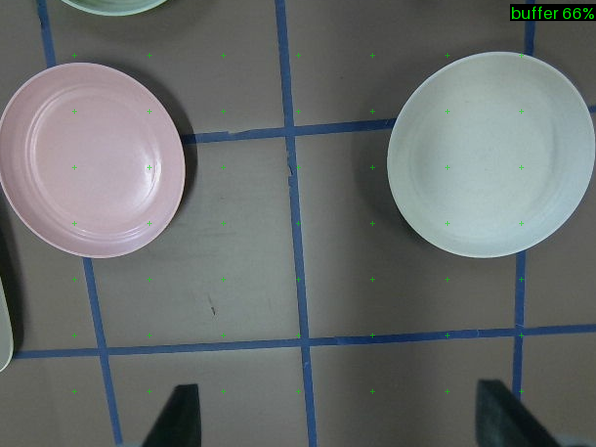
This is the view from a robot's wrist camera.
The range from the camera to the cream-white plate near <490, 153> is 46 cm.
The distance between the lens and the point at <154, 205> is 49 cm.
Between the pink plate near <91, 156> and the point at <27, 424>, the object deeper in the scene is the point at <27, 424>.
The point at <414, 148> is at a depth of 46 cm.
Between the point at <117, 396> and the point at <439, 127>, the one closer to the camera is the point at <439, 127>.
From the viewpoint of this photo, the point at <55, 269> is 52 cm away.
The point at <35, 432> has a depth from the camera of 56 cm.
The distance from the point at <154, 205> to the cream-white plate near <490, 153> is 35 cm.
